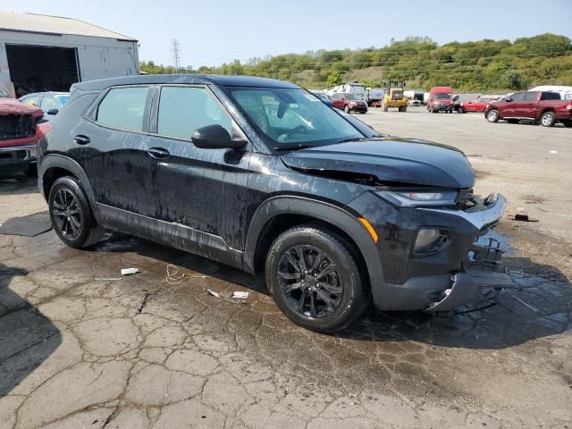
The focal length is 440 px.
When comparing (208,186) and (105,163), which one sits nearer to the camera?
(208,186)

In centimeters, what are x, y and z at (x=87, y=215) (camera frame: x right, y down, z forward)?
(-200, 1, 439)

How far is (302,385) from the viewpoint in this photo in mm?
2547

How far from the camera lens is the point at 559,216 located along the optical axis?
6246mm

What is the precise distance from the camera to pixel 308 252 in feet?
9.97

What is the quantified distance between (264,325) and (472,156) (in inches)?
410

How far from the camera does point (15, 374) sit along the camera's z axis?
2611 millimetres

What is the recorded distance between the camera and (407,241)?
264 centimetres

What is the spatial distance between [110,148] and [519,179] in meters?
8.13

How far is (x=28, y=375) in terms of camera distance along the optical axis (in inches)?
103

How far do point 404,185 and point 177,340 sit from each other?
1837 mm

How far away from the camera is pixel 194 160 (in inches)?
135

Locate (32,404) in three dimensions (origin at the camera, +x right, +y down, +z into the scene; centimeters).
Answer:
(-137, 103, 236)

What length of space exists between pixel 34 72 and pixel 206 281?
30.1 meters

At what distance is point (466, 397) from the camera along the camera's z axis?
2482mm

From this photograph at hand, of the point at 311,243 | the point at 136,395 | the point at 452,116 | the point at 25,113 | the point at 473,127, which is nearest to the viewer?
the point at 136,395

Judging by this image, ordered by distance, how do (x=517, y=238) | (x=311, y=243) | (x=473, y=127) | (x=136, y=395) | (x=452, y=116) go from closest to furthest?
(x=136, y=395) → (x=311, y=243) → (x=517, y=238) → (x=473, y=127) → (x=452, y=116)

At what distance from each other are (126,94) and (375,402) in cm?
337

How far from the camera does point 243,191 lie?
320cm

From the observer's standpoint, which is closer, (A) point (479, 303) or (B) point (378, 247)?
(B) point (378, 247)

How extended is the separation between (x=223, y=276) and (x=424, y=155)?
2.11m

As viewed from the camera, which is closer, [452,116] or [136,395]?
[136,395]

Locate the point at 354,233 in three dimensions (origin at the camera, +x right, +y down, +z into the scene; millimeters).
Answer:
(433, 122, 2762)
